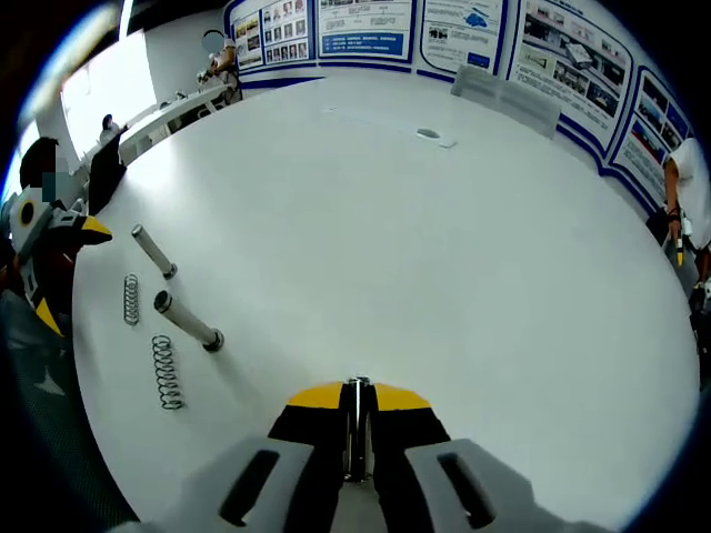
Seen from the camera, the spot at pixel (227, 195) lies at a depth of 22.1cm.
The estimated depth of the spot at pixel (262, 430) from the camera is 10.2cm.
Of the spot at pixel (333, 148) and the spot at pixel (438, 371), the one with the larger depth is the spot at pixel (333, 148).
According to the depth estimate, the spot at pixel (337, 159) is 26.0cm from the camera.
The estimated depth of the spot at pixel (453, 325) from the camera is 14.3cm.
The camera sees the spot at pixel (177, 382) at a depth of 11.0cm.
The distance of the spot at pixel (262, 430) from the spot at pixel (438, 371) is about 10.8cm.
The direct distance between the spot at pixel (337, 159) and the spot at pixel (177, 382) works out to 27.8cm.
